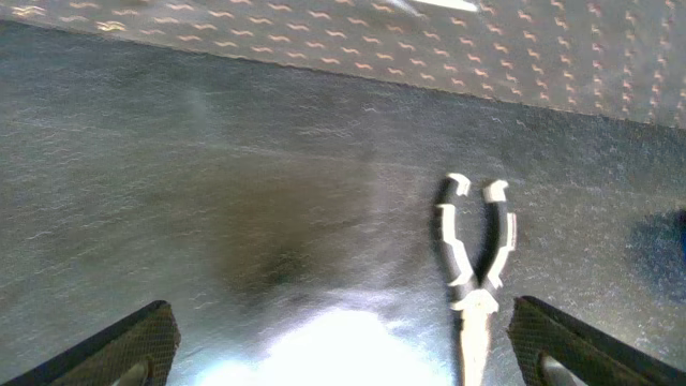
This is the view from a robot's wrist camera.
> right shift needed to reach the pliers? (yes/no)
yes
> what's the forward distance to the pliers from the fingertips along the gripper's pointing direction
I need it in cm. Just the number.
12.3
